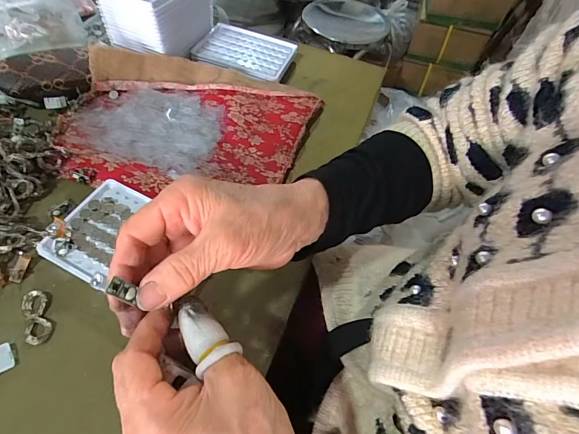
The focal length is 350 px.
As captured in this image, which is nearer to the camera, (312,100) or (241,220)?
(241,220)

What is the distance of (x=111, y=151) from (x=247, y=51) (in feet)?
0.843

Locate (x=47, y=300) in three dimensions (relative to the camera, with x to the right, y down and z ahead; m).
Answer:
(-0.205, 0.070, 0.283)

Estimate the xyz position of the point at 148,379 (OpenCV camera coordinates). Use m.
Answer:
(-0.072, 0.081, 0.175)

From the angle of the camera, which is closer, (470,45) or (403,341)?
(403,341)

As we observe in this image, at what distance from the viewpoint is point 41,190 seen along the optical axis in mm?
341

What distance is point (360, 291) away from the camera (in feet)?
1.312

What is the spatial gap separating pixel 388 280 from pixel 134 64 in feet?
1.289

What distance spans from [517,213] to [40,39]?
21.25 inches

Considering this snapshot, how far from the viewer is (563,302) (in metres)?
0.152

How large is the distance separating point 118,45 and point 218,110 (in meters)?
0.181

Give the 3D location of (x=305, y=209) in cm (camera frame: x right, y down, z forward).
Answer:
(0.9, -0.5, 22.7)

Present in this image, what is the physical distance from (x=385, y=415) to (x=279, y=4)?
159.2 centimetres

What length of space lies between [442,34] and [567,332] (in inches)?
66.61

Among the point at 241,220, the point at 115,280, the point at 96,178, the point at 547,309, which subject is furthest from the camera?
the point at 96,178

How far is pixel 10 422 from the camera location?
0.783ft

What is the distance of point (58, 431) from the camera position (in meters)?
0.241

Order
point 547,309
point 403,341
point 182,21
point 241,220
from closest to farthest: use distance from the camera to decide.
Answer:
point 547,309
point 241,220
point 403,341
point 182,21

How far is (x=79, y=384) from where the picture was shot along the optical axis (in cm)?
26.1

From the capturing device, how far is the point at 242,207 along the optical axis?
20.4cm

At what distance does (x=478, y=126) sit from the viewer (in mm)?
287

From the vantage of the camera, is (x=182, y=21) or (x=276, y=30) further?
(x=276, y=30)

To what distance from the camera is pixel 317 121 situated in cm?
45.9
